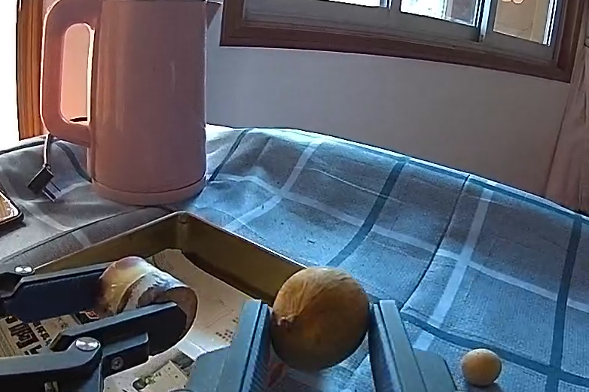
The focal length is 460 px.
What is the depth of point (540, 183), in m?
2.34
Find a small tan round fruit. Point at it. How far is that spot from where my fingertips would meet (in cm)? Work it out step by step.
Where the fingertips would meet: at (319, 322), depth ≈ 12.9 cm
Small tan round fruit: at (320, 309), depth ≈ 11.3 cm
Forward = object depth - fingertip depth = 11.3 - 12.9 = -1.6 cm
Right of the fingertips ≈ 0.0 cm
Down from the fingertips ≈ -0.8 cm
Total distance = √(forward² + right² + down²) = √((-1.6)² + 0.0² + (-0.8)²) = 1.8 cm
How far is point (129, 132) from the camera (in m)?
0.46
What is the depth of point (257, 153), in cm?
56.1
